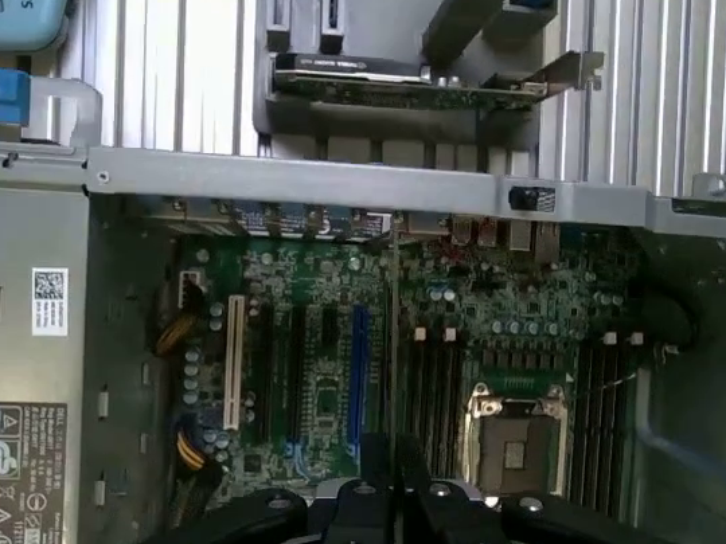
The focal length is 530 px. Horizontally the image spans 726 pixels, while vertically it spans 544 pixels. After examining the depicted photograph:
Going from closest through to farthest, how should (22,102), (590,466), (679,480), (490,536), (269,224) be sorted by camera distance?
1. (490,536)
2. (22,102)
3. (269,224)
4. (679,480)
5. (590,466)

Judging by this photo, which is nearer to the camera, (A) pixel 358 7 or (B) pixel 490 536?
(B) pixel 490 536

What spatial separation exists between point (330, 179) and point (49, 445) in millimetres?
147

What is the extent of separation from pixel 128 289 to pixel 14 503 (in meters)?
0.10

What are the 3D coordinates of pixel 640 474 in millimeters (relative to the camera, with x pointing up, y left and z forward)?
(-147, -200, 379)

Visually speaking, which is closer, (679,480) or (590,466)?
(679,480)

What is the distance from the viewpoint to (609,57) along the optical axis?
0.41 m

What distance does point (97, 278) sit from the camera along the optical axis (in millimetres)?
210

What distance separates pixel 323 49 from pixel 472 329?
0.720 ft

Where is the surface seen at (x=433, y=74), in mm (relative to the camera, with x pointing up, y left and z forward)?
(140, -50, 381)

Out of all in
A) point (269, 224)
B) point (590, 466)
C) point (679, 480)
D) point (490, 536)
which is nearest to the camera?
point (490, 536)

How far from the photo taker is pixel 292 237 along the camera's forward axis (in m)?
0.35

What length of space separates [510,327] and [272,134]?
212 millimetres

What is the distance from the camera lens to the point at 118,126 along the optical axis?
1.165 ft

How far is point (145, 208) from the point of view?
23.5cm

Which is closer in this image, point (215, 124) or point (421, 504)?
point (421, 504)

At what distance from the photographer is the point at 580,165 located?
0.41 metres

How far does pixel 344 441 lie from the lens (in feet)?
1.17

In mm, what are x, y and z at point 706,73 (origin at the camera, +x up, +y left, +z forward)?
(156, -269, 423)

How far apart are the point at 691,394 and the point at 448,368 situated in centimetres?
15.5

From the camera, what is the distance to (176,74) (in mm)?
361

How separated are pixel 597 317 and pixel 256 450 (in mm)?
258

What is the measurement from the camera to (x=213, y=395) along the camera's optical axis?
344 millimetres
